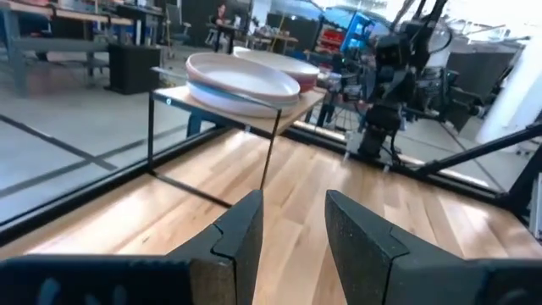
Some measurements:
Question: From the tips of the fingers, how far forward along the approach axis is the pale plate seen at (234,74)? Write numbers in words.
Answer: Forty-one centimetres.

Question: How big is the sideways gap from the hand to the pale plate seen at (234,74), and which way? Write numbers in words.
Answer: Left: eight centimetres.

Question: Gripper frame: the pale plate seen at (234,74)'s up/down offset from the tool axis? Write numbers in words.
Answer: Up: two centimetres.

